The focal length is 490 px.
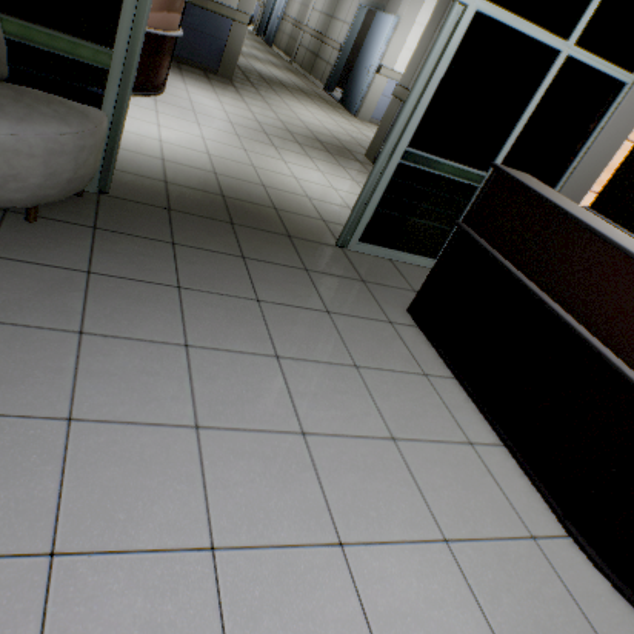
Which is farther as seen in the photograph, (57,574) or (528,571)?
(528,571)

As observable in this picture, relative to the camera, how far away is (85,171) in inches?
110

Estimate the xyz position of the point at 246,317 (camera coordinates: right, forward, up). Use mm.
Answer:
(-415, 2841, 9)

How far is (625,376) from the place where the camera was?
2316mm

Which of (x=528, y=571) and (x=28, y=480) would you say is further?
(x=528, y=571)

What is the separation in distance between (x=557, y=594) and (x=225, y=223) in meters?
2.87

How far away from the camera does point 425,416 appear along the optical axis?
2819 millimetres

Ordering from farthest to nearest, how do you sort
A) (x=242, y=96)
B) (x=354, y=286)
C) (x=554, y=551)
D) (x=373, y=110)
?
(x=373, y=110), (x=242, y=96), (x=354, y=286), (x=554, y=551)

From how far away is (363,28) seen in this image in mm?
11907

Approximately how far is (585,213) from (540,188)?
28 centimetres

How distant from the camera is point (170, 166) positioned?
416cm

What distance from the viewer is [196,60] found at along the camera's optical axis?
8.14m

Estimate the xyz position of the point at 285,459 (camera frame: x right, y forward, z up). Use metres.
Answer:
(-0.14, 2.16, -0.58)

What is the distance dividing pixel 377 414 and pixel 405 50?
935cm

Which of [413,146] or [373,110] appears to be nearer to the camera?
[413,146]

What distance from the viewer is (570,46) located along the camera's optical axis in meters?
3.69

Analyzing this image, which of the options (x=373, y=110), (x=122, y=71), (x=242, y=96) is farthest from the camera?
(x=373, y=110)

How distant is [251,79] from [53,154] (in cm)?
804

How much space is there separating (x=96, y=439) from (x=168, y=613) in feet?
2.11

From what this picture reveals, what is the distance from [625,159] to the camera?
14.8ft

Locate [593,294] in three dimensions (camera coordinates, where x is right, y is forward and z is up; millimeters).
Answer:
(1327, 2547, 130)

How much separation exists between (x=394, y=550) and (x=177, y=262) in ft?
6.37

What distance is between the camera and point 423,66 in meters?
3.44
